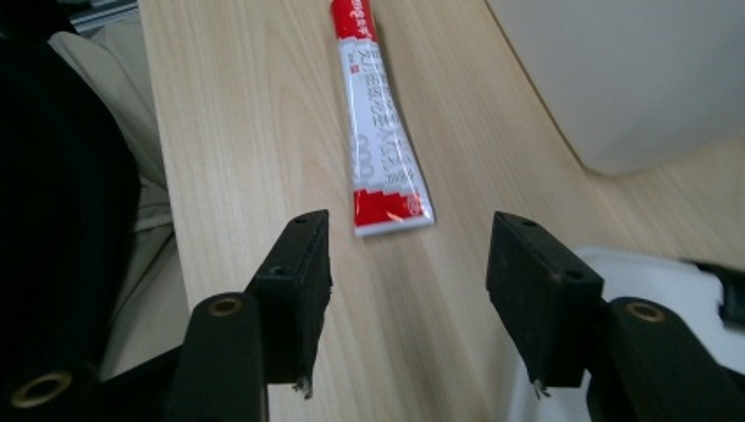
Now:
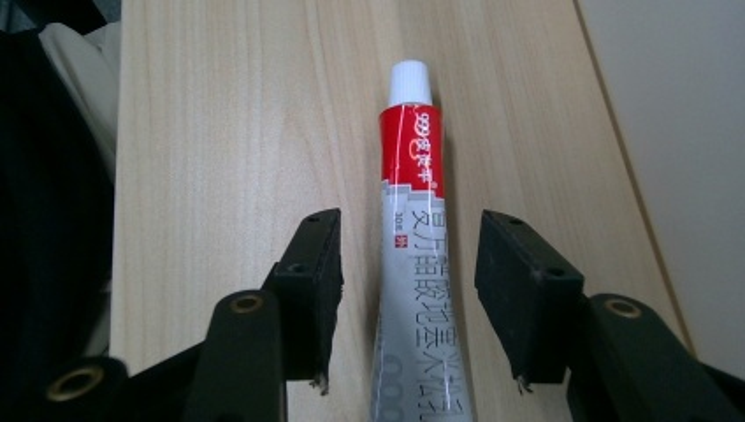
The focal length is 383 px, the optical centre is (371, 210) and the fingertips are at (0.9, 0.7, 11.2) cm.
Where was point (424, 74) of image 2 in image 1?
out of view
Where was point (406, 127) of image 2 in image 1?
[346, 5]
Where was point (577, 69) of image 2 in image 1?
out of view
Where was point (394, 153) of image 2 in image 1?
[341, 21]
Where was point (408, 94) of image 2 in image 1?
out of view
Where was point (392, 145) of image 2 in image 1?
[340, 17]
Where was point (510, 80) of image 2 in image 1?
out of view
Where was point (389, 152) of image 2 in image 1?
[338, 20]
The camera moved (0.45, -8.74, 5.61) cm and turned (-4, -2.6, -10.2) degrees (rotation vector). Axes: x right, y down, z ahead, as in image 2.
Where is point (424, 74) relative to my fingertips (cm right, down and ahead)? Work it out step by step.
Match in image 1: out of view, so can't triangulate
Depth by eye ≈ 12.8 cm
Right of the camera = (x - centre x) × depth / focal length = (424 - 371) × 12.8 / 383 = 1.8 cm
Down from the camera = (y - centre y) × depth / focal length = (74 - 210) × 12.8 / 383 = -4.5 cm
Offset = (right, down, depth) - fingertips = (1.8, -4.5, 12.8) - (0.9, 0.7, 11.2) = (0.9, -5.2, 1.6) cm
Between the fingers? no
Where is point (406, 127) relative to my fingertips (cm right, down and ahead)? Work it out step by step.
Match in image 1: (346, 5)
Lens distortion: small
Without the rotation = (346, 5) rotated by (4, 2.6, 10.2) degrees = (403, -30)
Shift in y = -30 - 127 = -157 px
Pixels from centre = -30 - 210 = -240 px
Depth = (focal length × move down - pixels from centre × move ahead) / shift = (383 × (-8.74) - (-240) × 5.61) / (-157) = (-3347.42 - (-1346.4)) / (-157) = -2001.02 / (-157) = 12.7 cm
Right of the camera = (x - centre x) × depth / focal length = (406 - 371) × 12.7 / 383 = 1.2 cm
Down from the camera = (y - centre y) × depth / focal length = (127 - 210) × 12.7 / 383 = -2.8 cm
Offset = (right, down, depth) - fingertips = (1.2, -2.8, 12.7) - (0.9, 0.7, 11.2) = (0.3, -3.5, 1.5) cm
Between the fingers? no
